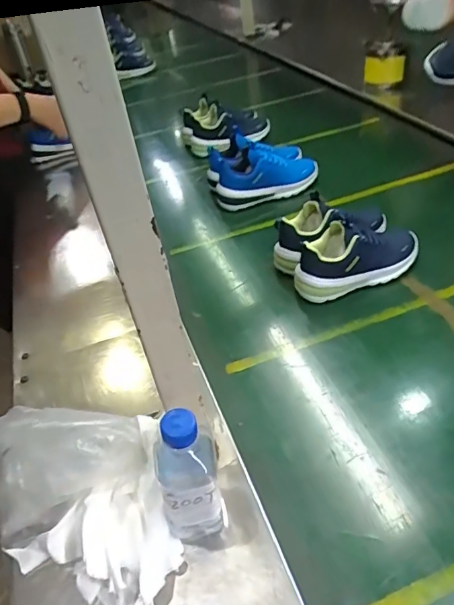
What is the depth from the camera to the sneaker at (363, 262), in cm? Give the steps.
Edges: (293, 275), (417, 236)
Real size across the view: about 21.1 cm
Size in pixels = sqrt((417 - 293)^2 + (275 - 236)^2) = 130 px
Focal length: about 480 px
Depth = focal length * real size / size in pixels = 480 * 21.1 / 130 = 77.9 cm
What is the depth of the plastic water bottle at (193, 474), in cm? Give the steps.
Edges: (175, 408), (197, 540)
Real size across the view: about 13.1 cm
Size in pixels = sqrt((197 - 175)^2 + (540 - 408)^2) = 134 px
Depth = focal length * real size / size in pixels = 480 * 13.1 / 134 = 46.9 cm
